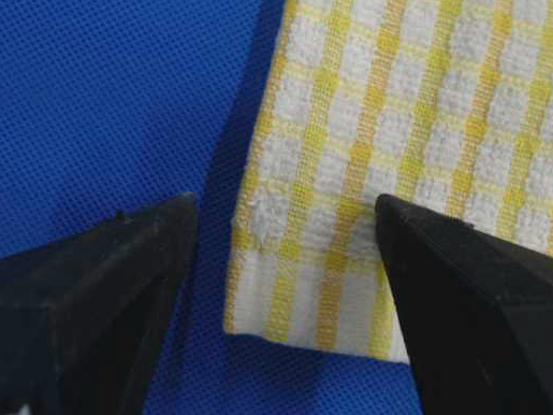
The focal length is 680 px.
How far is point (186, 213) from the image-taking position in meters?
0.155

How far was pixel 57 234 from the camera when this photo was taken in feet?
0.552

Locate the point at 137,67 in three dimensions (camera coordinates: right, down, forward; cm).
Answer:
(-3.4, -3.5, 16.8)

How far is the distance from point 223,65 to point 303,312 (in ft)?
0.210

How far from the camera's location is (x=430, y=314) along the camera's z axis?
0.442 ft

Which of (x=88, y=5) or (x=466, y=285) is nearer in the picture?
(x=466, y=285)

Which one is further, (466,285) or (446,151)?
(446,151)

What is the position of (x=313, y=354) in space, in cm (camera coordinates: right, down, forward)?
(0.9, 3.7, 17.5)

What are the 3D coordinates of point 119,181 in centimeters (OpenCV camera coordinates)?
(-3.9, -0.7, 16.9)

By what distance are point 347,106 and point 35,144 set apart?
77 millimetres

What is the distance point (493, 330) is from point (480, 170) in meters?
0.079

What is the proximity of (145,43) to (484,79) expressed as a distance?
8.4cm

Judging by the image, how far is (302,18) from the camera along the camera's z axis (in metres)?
0.160

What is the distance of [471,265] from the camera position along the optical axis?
0.111 meters

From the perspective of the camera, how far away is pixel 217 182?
17.1cm

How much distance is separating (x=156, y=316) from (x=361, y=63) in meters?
0.076

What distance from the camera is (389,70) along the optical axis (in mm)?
165

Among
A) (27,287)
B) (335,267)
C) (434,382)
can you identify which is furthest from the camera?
(335,267)

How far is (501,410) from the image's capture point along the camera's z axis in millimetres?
95

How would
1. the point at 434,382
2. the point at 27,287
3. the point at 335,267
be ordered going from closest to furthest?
the point at 27,287, the point at 434,382, the point at 335,267

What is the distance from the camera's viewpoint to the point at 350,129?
162 millimetres

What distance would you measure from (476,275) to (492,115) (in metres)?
0.074

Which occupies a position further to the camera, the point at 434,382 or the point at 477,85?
the point at 477,85
